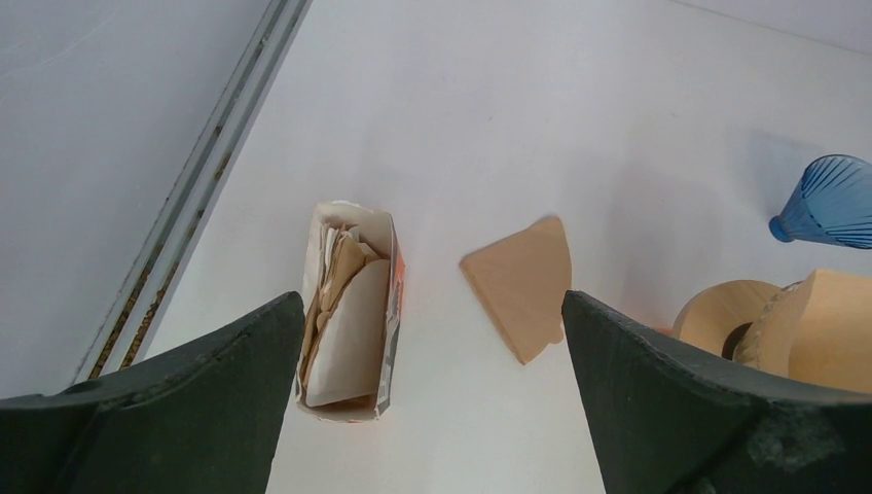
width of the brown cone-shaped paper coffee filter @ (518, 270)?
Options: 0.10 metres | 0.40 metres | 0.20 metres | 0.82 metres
0.10 metres
